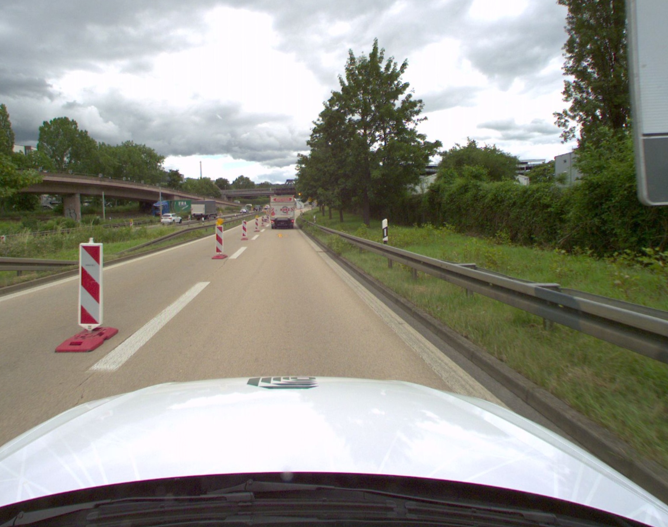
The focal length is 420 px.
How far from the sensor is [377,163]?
27.1 meters

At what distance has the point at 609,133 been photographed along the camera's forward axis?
108 feet

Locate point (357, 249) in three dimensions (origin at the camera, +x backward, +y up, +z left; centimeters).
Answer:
(-1611, 54, -79)

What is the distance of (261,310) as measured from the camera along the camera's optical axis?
7072 millimetres

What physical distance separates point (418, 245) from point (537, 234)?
13.9ft

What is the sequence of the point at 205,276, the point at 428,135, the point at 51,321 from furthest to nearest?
1. the point at 428,135
2. the point at 205,276
3. the point at 51,321

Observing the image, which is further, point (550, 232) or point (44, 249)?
point (44, 249)

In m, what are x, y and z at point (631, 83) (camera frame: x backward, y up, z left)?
(-2.92, 1.17, -1.91)

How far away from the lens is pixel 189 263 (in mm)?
14029

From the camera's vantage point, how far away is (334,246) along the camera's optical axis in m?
16.4

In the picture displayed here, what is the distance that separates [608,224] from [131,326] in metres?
12.4

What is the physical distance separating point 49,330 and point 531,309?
6148 millimetres

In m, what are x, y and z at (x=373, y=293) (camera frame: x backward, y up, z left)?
(-8.81, -0.57, -0.74)

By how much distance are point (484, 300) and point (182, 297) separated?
5366 millimetres

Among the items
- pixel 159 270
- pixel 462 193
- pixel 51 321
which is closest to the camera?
pixel 51 321

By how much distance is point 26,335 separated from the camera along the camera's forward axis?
5.32m

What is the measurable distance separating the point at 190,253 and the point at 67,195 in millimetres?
63619

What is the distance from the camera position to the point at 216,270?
485 inches

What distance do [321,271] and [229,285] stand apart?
3201 millimetres

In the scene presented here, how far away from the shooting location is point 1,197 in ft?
39.2

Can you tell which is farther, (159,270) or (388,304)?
(159,270)

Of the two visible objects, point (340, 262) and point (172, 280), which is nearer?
point (172, 280)

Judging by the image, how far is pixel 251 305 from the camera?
24.4ft
